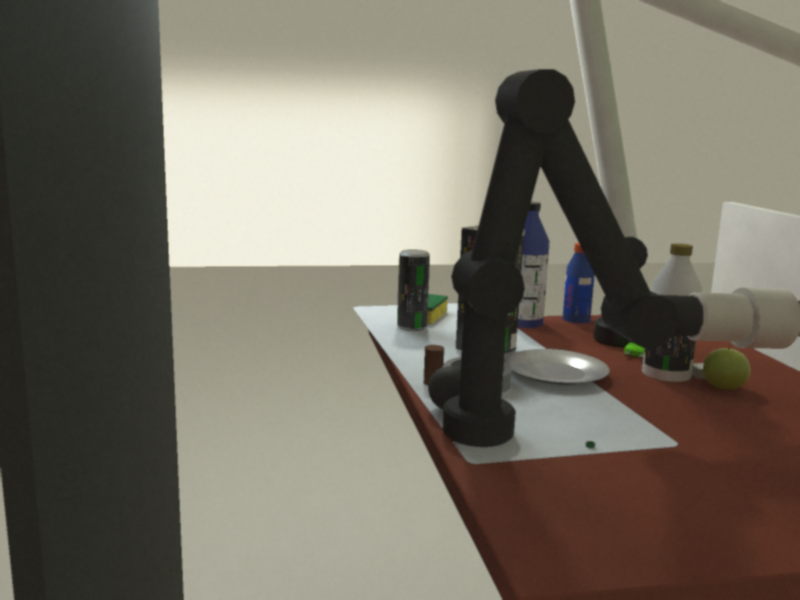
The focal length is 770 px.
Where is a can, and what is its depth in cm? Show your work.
Position in the image: (413, 289)
Edge pixels: (412, 330), (414, 249)
Size in the image = sqrt((414 - 412)^2 + (330 - 249)^2) = 81 px
True size: about 13.9 cm
Distance from the camera = focal length * true size / size in the image = 770 * 13.9 / 81 = 132.1 cm
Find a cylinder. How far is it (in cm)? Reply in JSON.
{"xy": [432, 361], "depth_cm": 105.0}
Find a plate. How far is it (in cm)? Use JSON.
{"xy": [557, 366], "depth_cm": 114.6}
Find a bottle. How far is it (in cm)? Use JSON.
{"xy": [578, 288], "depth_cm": 138.6}
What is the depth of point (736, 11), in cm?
115.8
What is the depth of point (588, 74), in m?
1.184
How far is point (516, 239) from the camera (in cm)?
83.8
